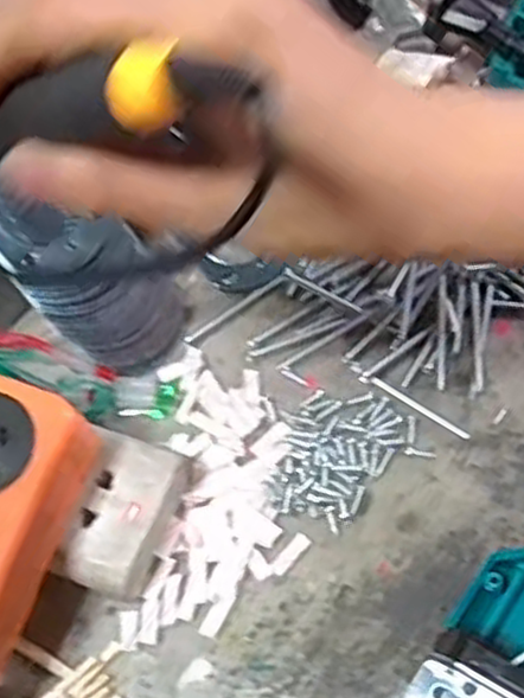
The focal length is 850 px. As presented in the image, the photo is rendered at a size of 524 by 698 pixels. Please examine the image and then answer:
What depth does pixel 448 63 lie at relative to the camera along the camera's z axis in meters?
0.44

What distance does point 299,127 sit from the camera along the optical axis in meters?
0.23

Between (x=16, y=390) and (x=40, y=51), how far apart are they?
145mm

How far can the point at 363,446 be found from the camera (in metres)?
0.37

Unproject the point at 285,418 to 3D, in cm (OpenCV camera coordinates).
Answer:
(1.1, 3.2, 38.1)

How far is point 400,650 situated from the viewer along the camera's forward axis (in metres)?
0.32

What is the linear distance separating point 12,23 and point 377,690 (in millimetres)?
249

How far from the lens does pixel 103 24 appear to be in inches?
8.34

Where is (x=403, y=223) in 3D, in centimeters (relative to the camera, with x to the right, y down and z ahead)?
(4.1, -3.5, 24.8)

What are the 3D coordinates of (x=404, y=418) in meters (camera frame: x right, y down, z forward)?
(0.064, 0.032, 0.372)

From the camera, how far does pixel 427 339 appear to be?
15.27 inches

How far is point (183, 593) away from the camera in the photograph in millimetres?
342

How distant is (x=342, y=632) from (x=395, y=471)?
7.4 cm

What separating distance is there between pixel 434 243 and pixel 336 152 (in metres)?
0.04

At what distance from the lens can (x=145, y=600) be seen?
0.34 metres

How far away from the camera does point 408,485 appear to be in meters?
0.36

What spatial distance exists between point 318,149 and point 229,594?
0.19m
